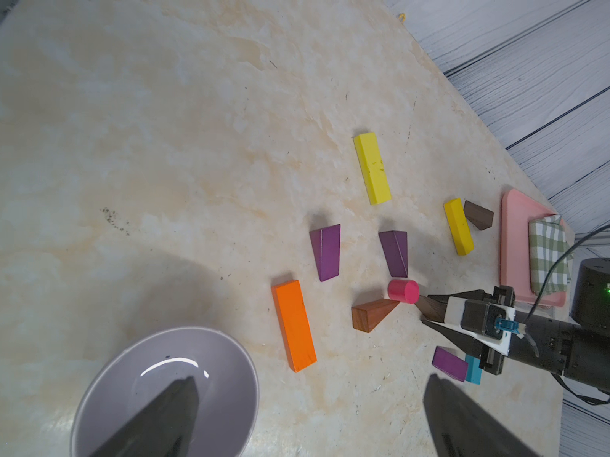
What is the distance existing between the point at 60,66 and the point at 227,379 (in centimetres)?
27.5

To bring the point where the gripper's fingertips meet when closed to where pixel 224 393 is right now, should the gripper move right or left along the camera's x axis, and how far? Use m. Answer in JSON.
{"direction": "left", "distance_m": 0.069}

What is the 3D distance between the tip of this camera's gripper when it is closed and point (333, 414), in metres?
0.259

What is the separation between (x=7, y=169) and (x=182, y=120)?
0.430ft

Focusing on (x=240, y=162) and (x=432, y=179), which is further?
(x=432, y=179)

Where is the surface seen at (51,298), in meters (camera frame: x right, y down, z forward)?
(-0.193, 0.050, 0.191)

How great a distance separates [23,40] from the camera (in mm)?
203

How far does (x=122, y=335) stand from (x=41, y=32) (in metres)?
0.235

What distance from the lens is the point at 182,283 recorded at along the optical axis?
236 millimetres

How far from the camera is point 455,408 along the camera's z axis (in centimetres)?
7.3

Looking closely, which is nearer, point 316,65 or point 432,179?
point 316,65

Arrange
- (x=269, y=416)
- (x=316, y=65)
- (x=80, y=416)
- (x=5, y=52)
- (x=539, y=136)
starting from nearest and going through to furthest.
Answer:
(x=80, y=416) < (x=5, y=52) < (x=269, y=416) < (x=316, y=65) < (x=539, y=136)

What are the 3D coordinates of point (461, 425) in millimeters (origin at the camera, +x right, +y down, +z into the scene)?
(44, 52, 69)

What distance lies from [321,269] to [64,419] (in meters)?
0.251

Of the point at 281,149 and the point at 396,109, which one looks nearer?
the point at 281,149

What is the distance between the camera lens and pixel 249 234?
273mm

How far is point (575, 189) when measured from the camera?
64.2 centimetres

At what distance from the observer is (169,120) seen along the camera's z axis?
0.810 ft

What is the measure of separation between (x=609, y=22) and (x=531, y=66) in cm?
9.5

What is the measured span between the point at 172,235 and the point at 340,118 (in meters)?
0.250

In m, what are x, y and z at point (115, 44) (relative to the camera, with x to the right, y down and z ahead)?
(-0.167, -0.151, 0.233)

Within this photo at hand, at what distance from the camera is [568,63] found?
1.484 feet

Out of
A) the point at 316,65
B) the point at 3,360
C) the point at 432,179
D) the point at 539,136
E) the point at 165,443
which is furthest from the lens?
the point at 539,136

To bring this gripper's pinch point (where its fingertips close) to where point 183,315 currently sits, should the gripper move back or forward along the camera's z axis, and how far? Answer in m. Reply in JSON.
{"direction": "forward", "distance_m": 0.141}

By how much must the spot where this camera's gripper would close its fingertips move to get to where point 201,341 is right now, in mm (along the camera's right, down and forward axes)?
(-84, 31, 110)

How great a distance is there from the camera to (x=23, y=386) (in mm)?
178

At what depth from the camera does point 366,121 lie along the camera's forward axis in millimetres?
373
